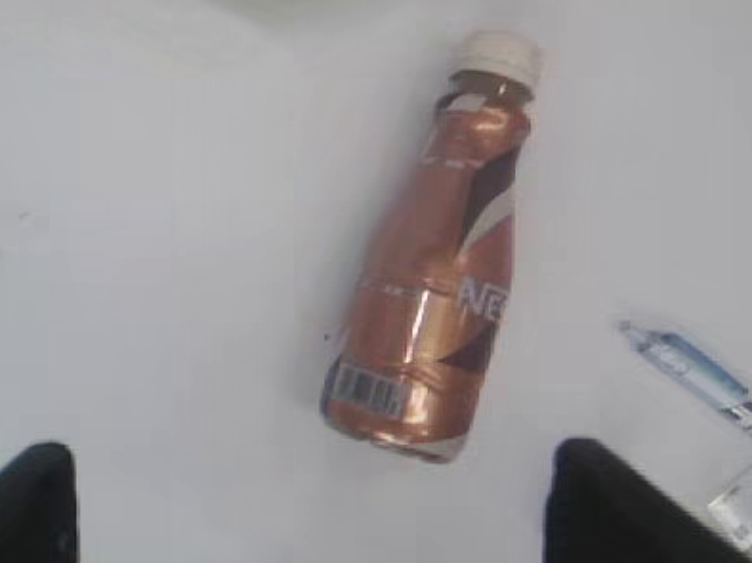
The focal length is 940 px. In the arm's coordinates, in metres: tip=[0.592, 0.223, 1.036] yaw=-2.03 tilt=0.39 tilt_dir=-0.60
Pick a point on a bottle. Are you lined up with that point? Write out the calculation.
Bottle: pixel (401, 388)
Where the gripper would land: (266, 351)
Gap right in the picture ≈ 0.048 m
Gap up in the picture ≈ -0.009 m
Picture right, in the arm's axes = (cos(yaw), sin(yaw)) = (cos(-2.03), sin(-2.03)) = (-0.443, -0.896)
Picture up, in the arm's axes = (-sin(yaw), cos(yaw)) = (0.896, -0.443)
Move = gap right · picture right + gap up · picture up = 0.048 · (-0.443, -0.896) + (-0.009) · (0.896, -0.443) = (-0.029, -0.039) m
Goal = tip + move = (0.592, 0.223) + (-0.029, -0.039) = (0.563, 0.184) m
Distance to move = √((-0.029)² + (-0.039)²) = 0.049 m
Lined up (within 0.02 m)? 0.049 ≥ 0.02, so no
